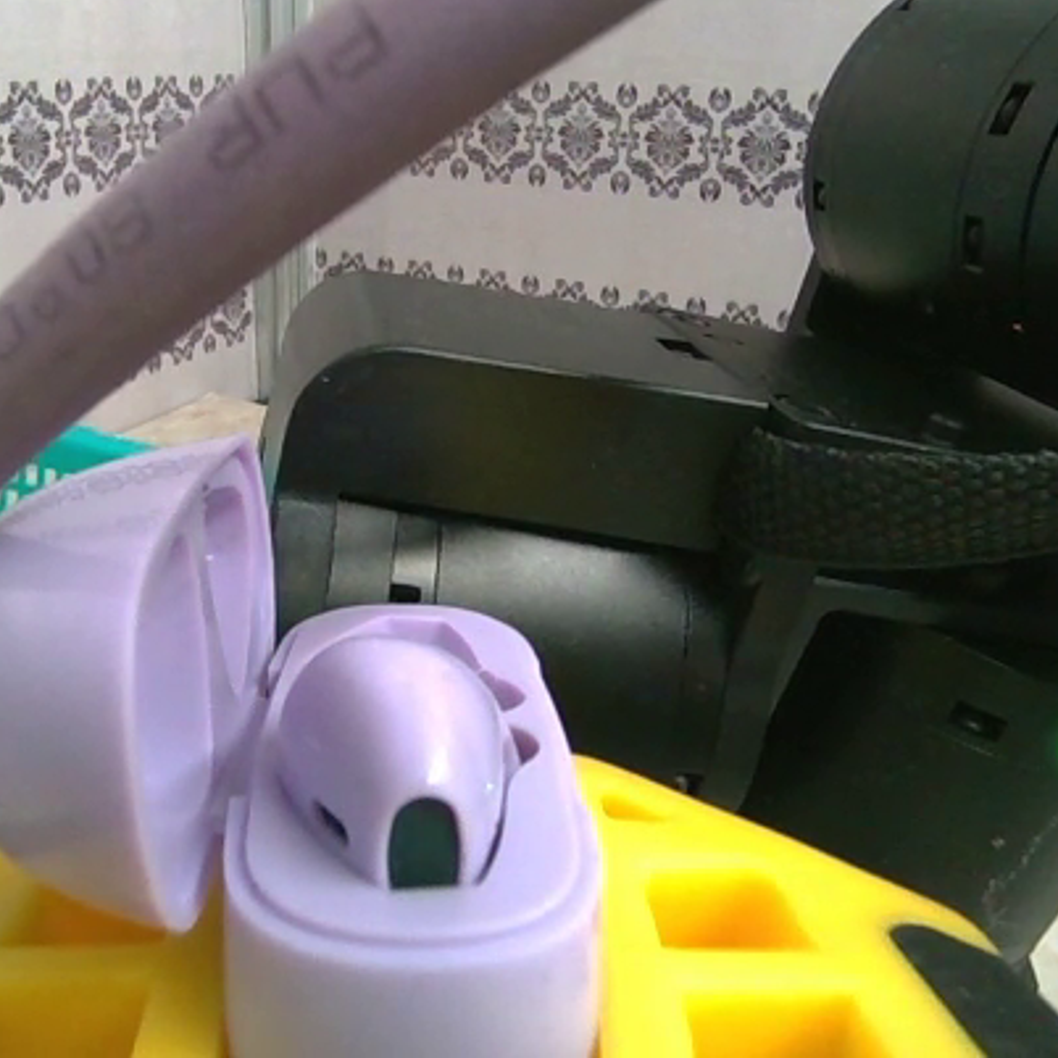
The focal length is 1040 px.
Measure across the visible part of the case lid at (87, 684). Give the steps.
Real size ≈ 2.8 cm
Endpoints: (32, 874), (157, 450)
Size in the image = √((157 - 32)² + (874 - 450)²) = 442 px
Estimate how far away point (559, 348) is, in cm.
11.5
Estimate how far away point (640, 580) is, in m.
0.12
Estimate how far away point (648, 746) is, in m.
0.12
